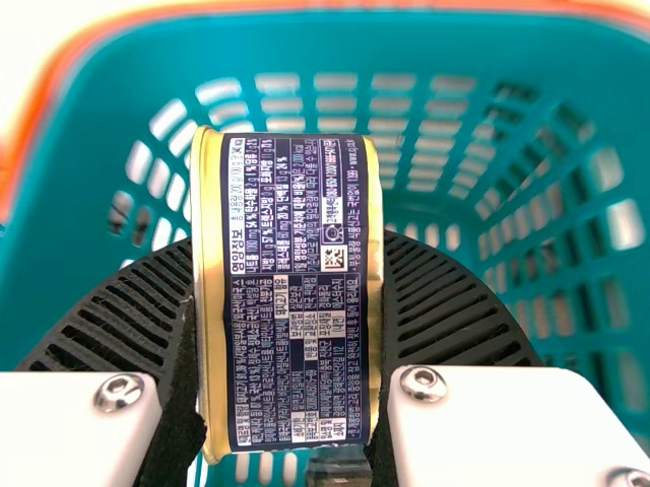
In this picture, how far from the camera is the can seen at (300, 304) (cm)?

The depth is 10.4 cm.

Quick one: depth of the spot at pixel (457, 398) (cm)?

Depth: 6.6 cm.

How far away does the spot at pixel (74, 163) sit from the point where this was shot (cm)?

The spot at pixel (74, 163) sits about 16.5 cm away.

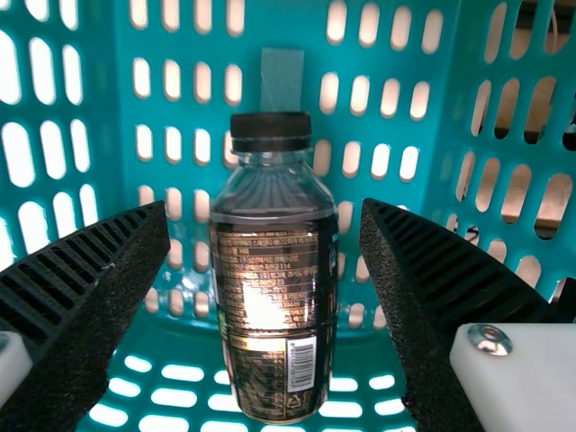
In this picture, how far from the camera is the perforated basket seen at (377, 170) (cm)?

The depth is 22.4 cm.

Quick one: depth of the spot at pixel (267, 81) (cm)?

Depth: 20.8 cm.

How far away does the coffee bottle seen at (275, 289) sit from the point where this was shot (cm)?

The coffee bottle seen at (275, 289) sits about 16.8 cm away.

